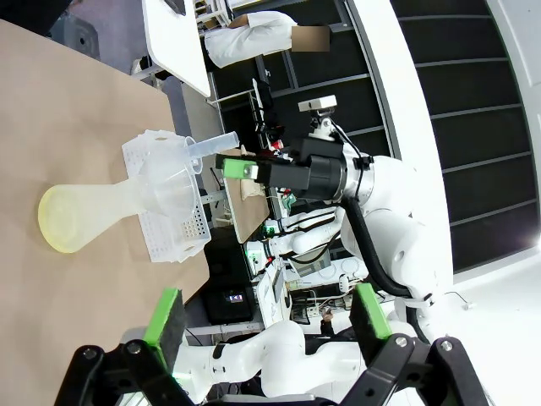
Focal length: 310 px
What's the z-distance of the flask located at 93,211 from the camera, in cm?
About 36.3 cm from the camera.
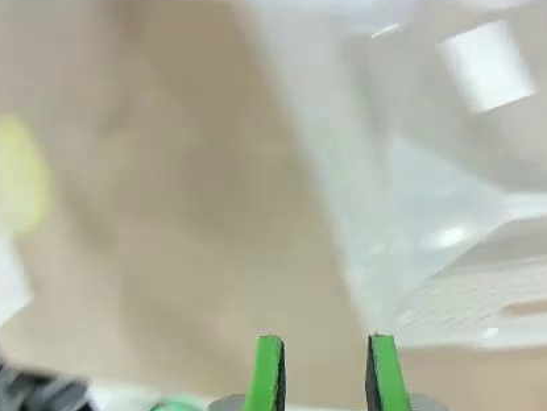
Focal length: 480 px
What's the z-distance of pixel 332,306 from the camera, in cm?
About 38.4 cm from the camera.
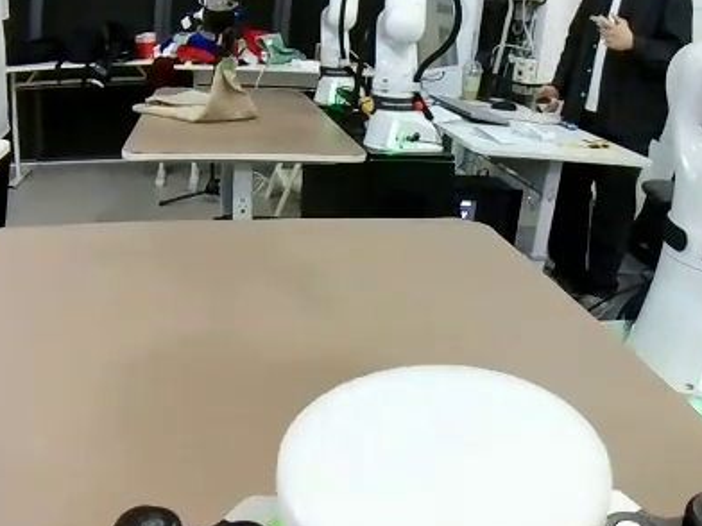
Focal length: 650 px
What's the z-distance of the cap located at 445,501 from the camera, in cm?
About 9.3 cm from the camera.
